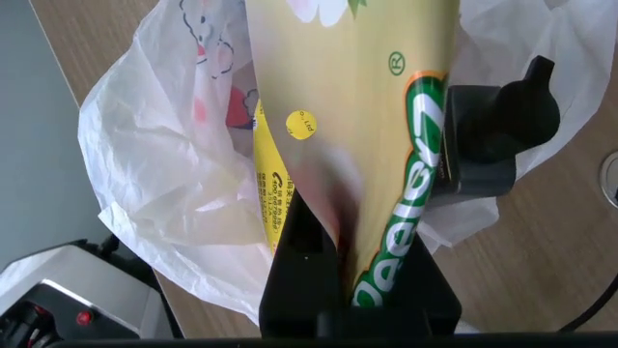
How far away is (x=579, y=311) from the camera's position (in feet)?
0.771

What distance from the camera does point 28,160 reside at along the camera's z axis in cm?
89.0

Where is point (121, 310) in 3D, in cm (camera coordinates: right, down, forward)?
(-39.8, 29.5, 67.3)

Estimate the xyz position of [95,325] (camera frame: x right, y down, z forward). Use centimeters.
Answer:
(-44.7, 32.1, 66.3)

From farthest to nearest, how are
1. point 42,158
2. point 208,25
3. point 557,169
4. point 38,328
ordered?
point 42,158
point 38,328
point 557,169
point 208,25

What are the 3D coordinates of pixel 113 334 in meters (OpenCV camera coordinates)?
(-0.413, 0.346, 0.670)

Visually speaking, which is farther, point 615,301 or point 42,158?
point 42,158

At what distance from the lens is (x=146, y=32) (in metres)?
0.179

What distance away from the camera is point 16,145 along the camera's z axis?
2.942 ft

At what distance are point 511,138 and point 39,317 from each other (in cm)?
90.0

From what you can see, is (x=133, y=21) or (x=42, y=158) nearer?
(x=133, y=21)

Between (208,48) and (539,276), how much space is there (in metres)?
0.291

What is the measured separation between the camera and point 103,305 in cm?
67.2

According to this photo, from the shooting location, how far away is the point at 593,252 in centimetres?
24.2

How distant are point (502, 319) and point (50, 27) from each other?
1.408 feet

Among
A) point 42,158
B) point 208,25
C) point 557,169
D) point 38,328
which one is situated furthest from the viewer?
point 42,158

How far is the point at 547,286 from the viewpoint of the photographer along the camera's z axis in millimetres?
238

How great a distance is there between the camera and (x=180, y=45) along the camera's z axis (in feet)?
0.623

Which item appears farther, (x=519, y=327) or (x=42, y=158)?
(x=42, y=158)

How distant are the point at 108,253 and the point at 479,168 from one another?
0.817 m

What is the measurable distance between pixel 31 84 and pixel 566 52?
4.047ft

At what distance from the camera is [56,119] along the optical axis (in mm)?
907
